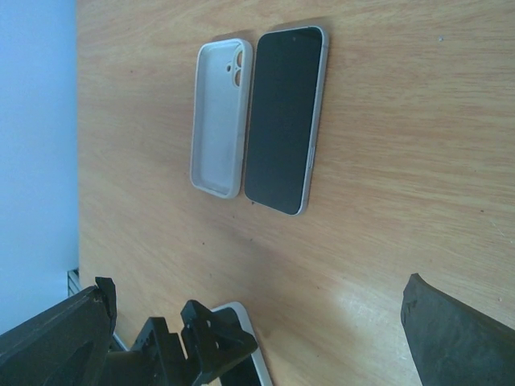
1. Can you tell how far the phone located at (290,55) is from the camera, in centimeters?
It's roughly 24.8 centimeters from the lens.
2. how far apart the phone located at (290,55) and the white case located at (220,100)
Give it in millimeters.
My estimate is 98 millimeters.
